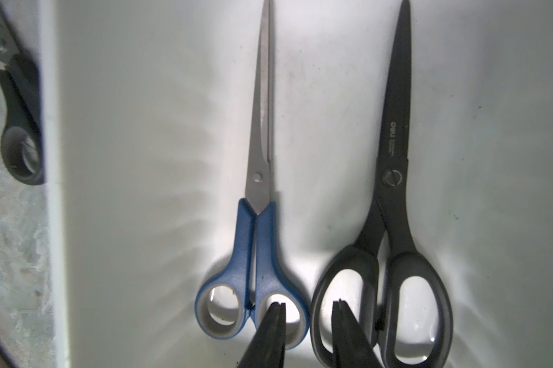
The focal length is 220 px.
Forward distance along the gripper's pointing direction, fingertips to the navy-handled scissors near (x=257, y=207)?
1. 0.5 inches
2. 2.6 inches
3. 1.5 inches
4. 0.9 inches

3

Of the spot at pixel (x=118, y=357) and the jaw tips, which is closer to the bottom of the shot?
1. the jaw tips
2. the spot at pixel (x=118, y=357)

2

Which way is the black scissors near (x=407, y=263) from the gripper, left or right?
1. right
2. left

1

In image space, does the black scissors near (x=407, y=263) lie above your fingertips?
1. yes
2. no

1

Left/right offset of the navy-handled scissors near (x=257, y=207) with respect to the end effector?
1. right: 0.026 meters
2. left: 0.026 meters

2

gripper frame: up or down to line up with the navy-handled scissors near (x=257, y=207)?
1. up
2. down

1

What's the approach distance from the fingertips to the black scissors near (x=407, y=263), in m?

0.018 meters.

